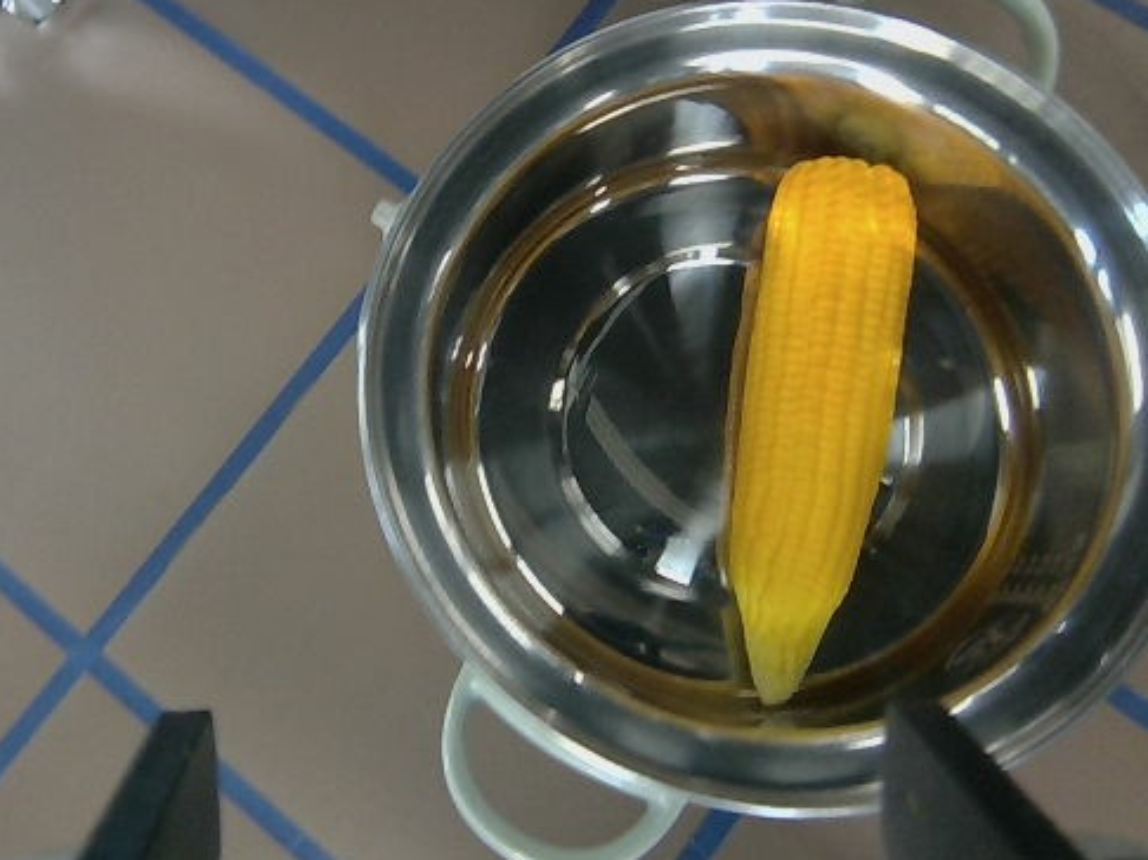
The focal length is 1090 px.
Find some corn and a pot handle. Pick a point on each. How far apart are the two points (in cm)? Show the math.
Corn: pixel (823, 329), depth ≈ 35.5 cm
Pot handle: pixel (539, 856), depth ≈ 30.7 cm
Difference across the image ≈ 17.7 cm
Depth difference = 35.5 − 30.7 = 4.8 cm
Distance = √(difference across the image² + depth difference²) = √(17.7² + 4.8²) = 18.3 cm
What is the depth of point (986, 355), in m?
0.385
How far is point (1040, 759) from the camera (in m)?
0.403
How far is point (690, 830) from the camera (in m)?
0.412
